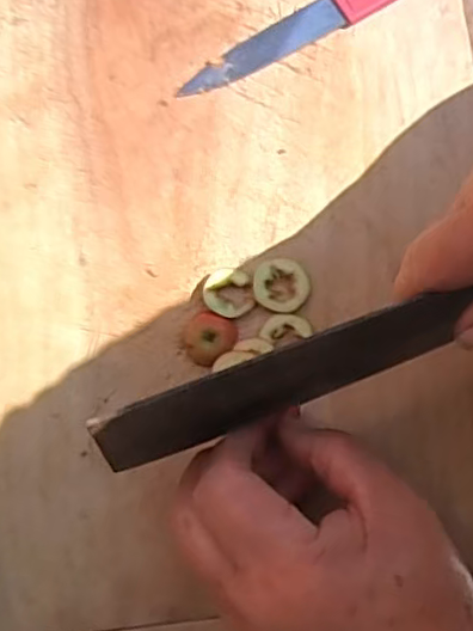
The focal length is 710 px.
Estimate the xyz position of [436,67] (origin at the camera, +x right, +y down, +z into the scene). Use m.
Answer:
(0.100, -0.124, 0.354)

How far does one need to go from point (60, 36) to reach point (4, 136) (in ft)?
0.195

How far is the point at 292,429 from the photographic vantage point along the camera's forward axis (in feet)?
0.924

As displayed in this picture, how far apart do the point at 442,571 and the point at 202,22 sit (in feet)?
0.919

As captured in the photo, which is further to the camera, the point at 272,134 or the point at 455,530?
the point at 272,134

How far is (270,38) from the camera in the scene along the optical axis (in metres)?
0.358

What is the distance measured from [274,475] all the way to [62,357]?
4.29 inches

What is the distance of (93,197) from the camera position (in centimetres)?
34.2

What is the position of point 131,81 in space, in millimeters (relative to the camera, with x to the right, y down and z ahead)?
(-51, -114, 357)

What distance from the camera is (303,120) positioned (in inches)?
13.75

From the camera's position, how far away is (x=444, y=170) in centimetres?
34.2

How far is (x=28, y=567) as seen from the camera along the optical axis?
0.992 feet

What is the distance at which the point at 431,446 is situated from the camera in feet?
1.012

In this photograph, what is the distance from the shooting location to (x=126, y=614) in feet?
0.981

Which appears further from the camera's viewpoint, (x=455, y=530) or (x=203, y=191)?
(x=203, y=191)

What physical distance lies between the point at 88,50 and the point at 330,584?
27.5cm

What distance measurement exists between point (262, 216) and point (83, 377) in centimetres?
11.1

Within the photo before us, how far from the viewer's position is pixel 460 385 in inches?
12.30

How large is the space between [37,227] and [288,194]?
11.8 cm

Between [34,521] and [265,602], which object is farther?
[34,521]

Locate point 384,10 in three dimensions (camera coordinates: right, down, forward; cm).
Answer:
(7.5, -15.4, 35.9)

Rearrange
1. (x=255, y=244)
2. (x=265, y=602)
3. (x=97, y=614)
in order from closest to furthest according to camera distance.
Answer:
(x=265, y=602), (x=97, y=614), (x=255, y=244)

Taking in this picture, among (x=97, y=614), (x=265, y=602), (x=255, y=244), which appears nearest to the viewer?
(x=265, y=602)
